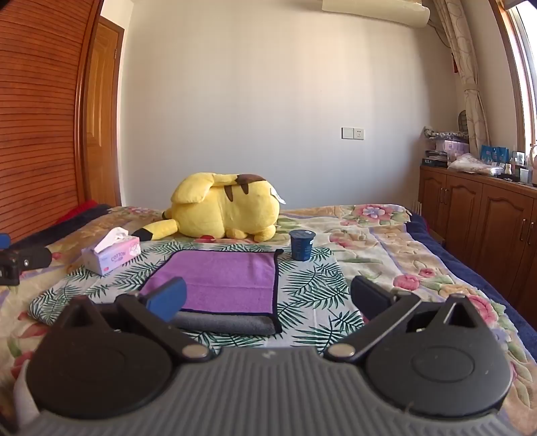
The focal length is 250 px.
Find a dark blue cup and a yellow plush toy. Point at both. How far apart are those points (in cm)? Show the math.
Dark blue cup: pixel (301, 238), depth ≈ 60.5 cm
Yellow plush toy: pixel (235, 206), depth ≈ 81.5 cm
Difference in the image plane ≈ 20.8 cm
Depth difference = 81.5 - 60.5 = 21.0 cm
Straight-line distance = sqrt(difference in the image plane^2 + depth difference^2) = sqrt(20.8^2 + 21.0^2) = 29.6 cm
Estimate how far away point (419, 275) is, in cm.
54.6
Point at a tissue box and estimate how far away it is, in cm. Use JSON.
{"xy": [101, 262], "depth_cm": 48.8}
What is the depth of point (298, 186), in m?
1.808
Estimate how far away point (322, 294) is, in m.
0.471
